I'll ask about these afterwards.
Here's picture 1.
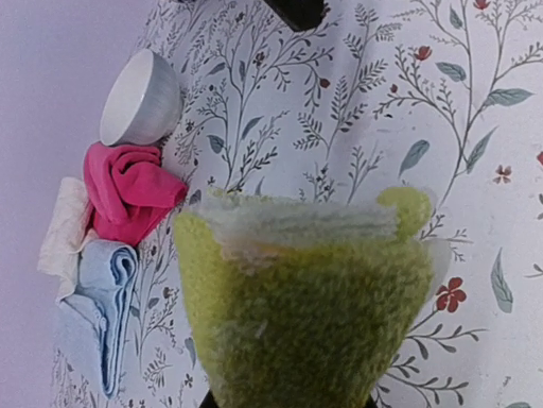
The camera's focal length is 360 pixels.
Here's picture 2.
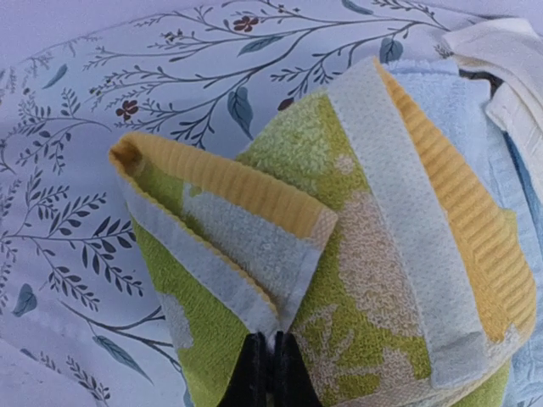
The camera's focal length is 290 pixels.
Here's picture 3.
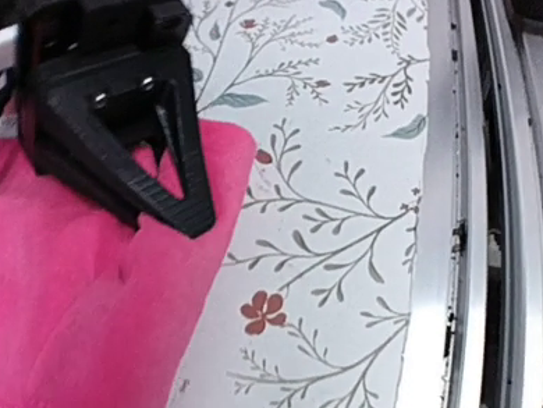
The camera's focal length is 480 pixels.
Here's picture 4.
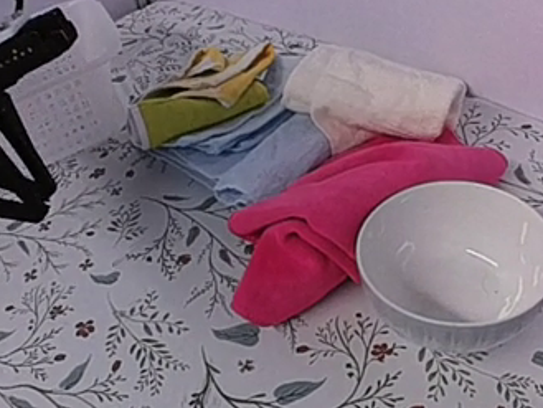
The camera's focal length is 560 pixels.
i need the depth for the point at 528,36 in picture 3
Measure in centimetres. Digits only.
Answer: 27
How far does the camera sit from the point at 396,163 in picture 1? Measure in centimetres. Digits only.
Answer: 21
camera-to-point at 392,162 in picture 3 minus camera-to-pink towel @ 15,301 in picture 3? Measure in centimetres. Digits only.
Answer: 5
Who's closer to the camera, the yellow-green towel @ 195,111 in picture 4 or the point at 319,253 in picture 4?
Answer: point at 319,253 in picture 4
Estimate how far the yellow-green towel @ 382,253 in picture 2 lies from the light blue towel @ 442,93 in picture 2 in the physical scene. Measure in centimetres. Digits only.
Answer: 8
